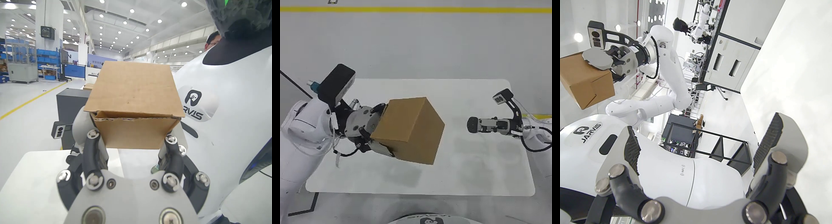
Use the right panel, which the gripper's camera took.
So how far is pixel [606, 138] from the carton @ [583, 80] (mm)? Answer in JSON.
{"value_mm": 177}
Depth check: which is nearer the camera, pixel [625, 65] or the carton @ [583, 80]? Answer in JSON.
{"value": "carton @ [583, 80]"}
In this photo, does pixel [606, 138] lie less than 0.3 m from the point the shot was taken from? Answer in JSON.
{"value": false}
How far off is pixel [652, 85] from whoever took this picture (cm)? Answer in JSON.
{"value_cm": 692.4}
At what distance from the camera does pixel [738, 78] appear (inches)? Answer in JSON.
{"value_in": 41.4}
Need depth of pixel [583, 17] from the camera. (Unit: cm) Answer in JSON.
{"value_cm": 439.3}
